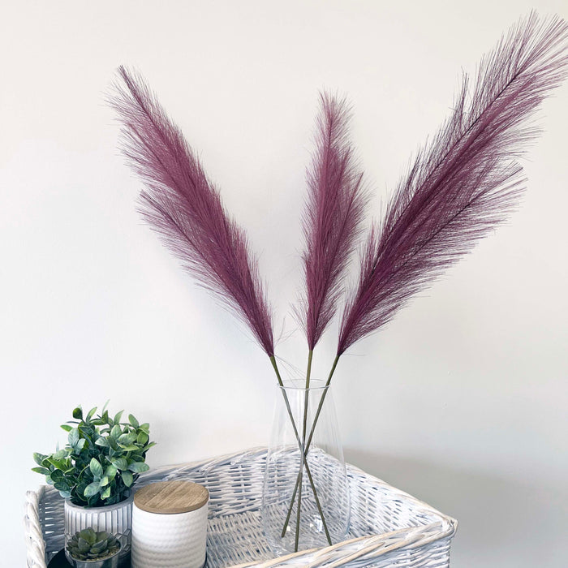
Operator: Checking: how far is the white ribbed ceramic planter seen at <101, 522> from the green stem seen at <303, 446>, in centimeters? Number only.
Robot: 29.7
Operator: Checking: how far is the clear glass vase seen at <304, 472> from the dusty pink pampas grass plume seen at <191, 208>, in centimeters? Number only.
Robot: 43.0
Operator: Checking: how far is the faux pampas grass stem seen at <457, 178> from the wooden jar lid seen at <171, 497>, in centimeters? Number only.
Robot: 59.4
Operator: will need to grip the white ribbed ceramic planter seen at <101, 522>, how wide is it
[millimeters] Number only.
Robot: 89
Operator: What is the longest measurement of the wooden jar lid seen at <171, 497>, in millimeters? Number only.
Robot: 101
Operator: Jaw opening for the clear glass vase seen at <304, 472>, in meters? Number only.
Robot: 0.115
